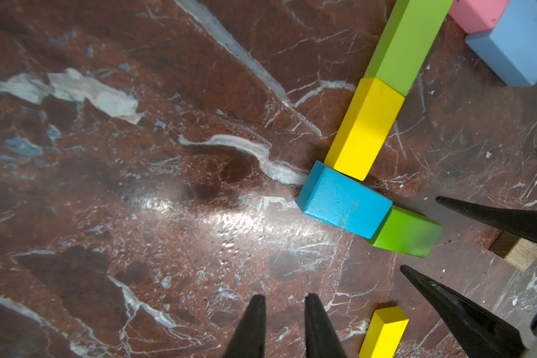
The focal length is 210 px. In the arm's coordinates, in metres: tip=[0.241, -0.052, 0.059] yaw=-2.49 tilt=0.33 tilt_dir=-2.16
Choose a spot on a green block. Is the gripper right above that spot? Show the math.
Green block: at (418, 14)
Where the gripper would land: (262, 239)
Error right in the image ≈ 0.081 m
Error up in the image ≈ 0.118 m
Image right, in the arm's axes = (cos(yaw), sin(yaw)) = (cos(-2.49), sin(-2.49)) = (-0.795, -0.606)
Image up, in the arm's axes = (-sin(yaw), cos(yaw)) = (0.606, -0.795)
Move = error right * image right + error up * image up = 0.081 * (-0.795, -0.606) + 0.118 * (0.606, -0.795) = (0.007, -0.143) m
Goal = tip + move = (0.241, -0.052) + (0.007, -0.143) = (0.248, -0.195) m
Length of the move = sqrt(0.007^2 + (-0.143)^2) = 0.143 m
Lined up (within 0.02 m)? 0.143 >= 0.02, so no
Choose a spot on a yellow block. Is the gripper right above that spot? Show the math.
Yellow block: at (376, 103)
Where the gripper would land: (262, 239)
Error right in the image ≈ 0.064 m
Error up in the image ≈ 0.078 m
Image right, in the arm's axes = (cos(yaw), sin(yaw)) = (cos(-2.49), sin(-2.49)) = (-0.795, -0.606)
Image up, in the arm's axes = (-sin(yaw), cos(yaw)) = (0.606, -0.795)
Move = error right * image right + error up * image up = 0.064 * (-0.795, -0.606) + 0.078 * (0.606, -0.795) = (-0.004, -0.101) m
Goal = tip + move = (0.241, -0.052) + (-0.004, -0.101) = (0.237, -0.153) m
Length of the move = sqrt((-0.004)^2 + (-0.101)^2) = 0.101 m
Lined up (within 0.02 m)? 0.101 >= 0.02, so no
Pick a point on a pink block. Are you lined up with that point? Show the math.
Pink block: at (477, 13)
Where the gripper would land: (262, 239)
Error right in the image ≈ 0.121 m
Error up in the image ≈ 0.123 m
Image right, in the arm's axes = (cos(yaw), sin(yaw)) = (cos(-2.49), sin(-2.49)) = (-0.795, -0.606)
Image up, in the arm's axes = (-sin(yaw), cos(yaw)) = (0.606, -0.795)
Move = error right * image right + error up * image up = 0.121 * (-0.795, -0.606) + 0.123 * (0.606, -0.795) = (-0.022, -0.171) m
Goal = tip + move = (0.241, -0.052) + (-0.022, -0.171) = (0.219, -0.223) m
Length of the move = sqrt((-0.022)^2 + (-0.171)^2) = 0.172 m
Lined up (within 0.02 m)? 0.172 >= 0.02, so no
